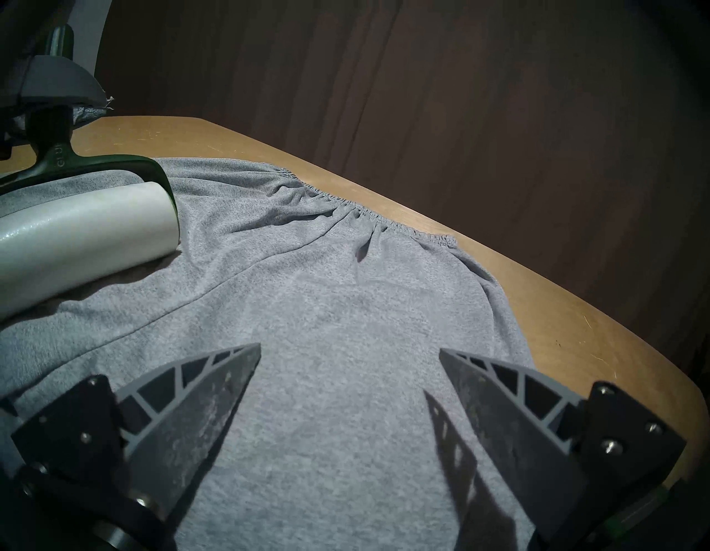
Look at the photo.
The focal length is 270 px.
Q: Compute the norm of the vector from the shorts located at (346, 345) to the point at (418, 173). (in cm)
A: approximately 100 centimetres
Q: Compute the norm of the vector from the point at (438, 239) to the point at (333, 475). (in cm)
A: approximately 25 centimetres
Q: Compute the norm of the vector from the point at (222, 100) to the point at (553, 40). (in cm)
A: approximately 148 centimetres
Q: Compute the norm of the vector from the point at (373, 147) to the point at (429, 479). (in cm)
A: approximately 111 centimetres
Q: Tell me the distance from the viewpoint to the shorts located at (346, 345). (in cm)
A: approximately 14 centimetres
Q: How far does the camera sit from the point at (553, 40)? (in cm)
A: approximately 64 centimetres
